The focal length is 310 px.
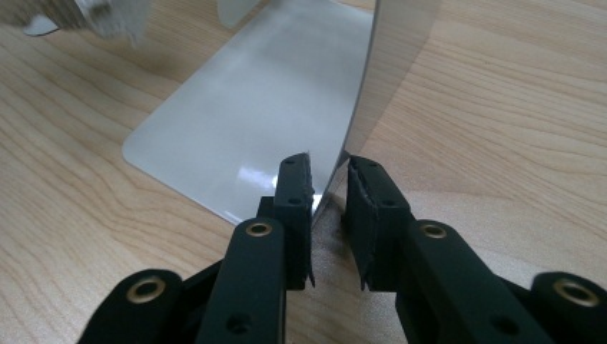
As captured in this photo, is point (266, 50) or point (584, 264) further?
point (266, 50)

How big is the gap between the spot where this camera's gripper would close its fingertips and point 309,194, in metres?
0.037

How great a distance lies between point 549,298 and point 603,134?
12.2 centimetres

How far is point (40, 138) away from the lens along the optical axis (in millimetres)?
130

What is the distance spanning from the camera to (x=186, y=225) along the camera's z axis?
110 millimetres

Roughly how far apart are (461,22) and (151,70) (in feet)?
0.544

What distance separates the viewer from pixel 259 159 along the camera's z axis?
12.3cm

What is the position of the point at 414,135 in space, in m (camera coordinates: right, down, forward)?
(0.047, -0.015, 0.130)

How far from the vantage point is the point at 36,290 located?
99 mm

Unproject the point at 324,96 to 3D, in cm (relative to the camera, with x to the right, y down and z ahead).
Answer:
(1.0, -3.4, 14.0)

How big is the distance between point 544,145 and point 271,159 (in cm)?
11.3

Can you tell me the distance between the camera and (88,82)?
147 millimetres

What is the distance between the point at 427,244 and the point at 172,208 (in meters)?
0.089

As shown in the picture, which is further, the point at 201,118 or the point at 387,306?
the point at 201,118

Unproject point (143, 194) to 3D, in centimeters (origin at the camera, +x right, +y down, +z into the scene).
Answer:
(-6.0, 0.8, 11.6)

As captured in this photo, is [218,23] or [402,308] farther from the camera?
[218,23]

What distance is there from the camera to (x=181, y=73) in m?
0.149

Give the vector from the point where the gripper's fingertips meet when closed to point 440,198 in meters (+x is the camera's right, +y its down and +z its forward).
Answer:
(0.042, 0.003, 0.003)

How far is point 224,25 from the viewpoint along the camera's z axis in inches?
6.55

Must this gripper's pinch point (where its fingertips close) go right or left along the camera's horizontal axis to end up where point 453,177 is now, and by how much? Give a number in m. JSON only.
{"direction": "right", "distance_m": 0.049}

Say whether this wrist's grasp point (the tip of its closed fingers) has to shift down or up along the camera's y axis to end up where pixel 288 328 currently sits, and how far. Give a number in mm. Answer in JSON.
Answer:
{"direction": "down", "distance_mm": 41}

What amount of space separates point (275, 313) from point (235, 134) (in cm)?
9.5

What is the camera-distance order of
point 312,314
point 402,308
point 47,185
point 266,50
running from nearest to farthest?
point 402,308 < point 312,314 < point 47,185 < point 266,50

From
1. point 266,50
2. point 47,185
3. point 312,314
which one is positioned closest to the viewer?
point 312,314

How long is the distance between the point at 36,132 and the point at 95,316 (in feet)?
0.402

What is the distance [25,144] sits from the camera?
5.06 inches

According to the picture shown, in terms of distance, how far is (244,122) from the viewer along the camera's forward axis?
0.133m
